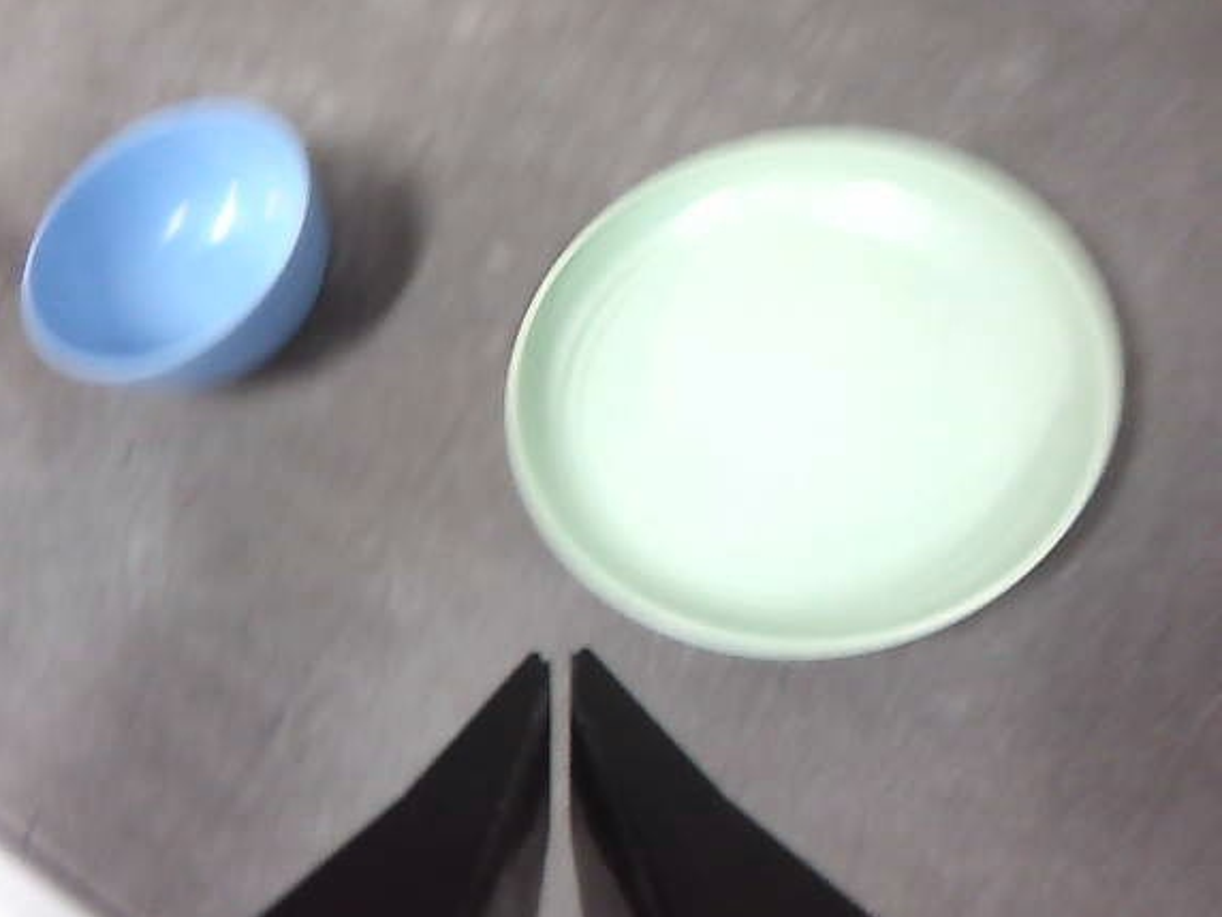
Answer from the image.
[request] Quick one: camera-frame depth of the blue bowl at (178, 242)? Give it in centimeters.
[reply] 45.6 centimeters
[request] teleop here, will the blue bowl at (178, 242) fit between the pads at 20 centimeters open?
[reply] yep
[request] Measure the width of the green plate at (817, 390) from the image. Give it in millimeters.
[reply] 203 millimeters
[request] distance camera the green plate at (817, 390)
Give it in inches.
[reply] 13.7 inches
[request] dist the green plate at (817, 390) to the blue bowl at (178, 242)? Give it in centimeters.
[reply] 30.3 centimeters
